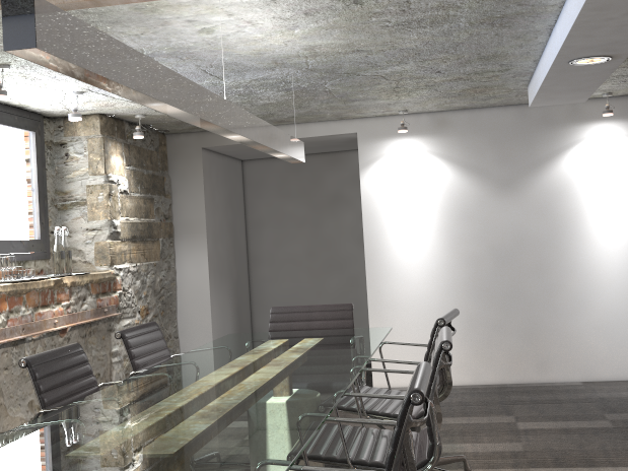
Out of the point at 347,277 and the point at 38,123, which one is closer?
the point at 38,123

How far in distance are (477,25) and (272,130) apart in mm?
1075

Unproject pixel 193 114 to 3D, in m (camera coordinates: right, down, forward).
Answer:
(-0.39, -0.39, 2.89)

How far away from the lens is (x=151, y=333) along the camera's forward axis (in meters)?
4.46

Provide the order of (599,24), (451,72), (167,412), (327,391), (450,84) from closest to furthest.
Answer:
(167,412)
(327,391)
(599,24)
(451,72)
(450,84)

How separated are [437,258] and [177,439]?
4.93 meters

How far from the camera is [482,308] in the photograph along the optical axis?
702cm

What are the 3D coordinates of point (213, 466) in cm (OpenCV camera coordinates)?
(-23, 52, 203)

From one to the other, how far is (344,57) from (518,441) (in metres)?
2.35

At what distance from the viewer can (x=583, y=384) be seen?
22.3 ft

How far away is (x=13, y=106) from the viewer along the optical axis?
5.59 metres

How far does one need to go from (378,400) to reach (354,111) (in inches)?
123

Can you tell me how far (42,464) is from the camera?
7.03 ft

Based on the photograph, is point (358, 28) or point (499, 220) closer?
point (358, 28)

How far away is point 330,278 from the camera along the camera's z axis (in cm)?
860

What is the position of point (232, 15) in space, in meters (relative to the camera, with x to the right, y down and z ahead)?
(-0.34, -0.91, 3.71)

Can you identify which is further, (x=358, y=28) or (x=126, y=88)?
(x=358, y=28)

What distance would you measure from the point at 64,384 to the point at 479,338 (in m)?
4.22

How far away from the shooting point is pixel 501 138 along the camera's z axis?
699 cm

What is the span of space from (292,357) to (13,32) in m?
2.26

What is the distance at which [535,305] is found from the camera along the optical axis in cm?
696

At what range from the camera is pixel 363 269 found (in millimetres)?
8543

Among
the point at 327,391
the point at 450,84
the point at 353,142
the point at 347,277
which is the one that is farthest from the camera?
the point at 347,277
